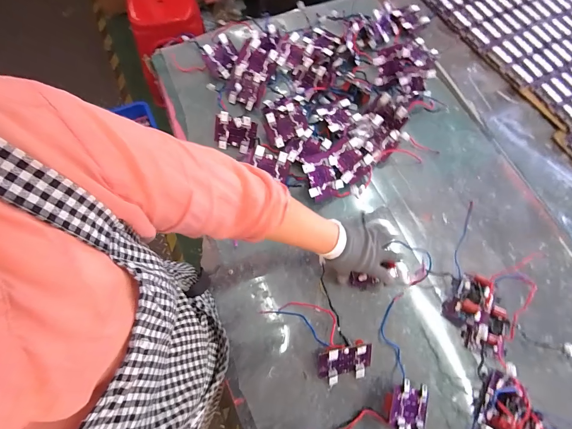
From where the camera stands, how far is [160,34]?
1.350 meters

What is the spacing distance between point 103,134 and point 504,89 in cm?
99.7

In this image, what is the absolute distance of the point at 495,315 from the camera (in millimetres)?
599

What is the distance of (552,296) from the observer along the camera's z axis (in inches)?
25.54

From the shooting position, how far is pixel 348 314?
24.06 inches

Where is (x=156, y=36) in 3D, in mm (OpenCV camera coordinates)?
(-560, -769, 1345)

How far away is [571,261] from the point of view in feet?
2.227

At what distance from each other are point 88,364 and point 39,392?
0.028m

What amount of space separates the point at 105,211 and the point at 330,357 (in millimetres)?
443

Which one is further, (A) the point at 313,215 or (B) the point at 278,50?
(B) the point at 278,50

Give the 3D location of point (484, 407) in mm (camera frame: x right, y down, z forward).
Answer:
(357, 347, 560)

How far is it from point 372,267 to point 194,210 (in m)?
0.356

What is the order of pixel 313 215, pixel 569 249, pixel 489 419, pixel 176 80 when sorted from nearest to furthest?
pixel 313 215, pixel 489 419, pixel 569 249, pixel 176 80

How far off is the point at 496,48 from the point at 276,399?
1051mm

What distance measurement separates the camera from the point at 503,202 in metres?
0.720

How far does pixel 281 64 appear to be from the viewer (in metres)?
0.802

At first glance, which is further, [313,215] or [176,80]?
[176,80]

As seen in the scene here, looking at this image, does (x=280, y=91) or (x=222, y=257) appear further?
(x=280, y=91)

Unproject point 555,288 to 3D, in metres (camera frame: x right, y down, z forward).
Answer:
(0.567, 0.156, 0.654)

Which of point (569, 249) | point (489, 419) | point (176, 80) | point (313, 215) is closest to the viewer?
point (313, 215)

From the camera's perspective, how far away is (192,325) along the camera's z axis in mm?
372

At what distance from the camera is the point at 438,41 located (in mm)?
886

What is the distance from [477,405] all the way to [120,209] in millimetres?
677
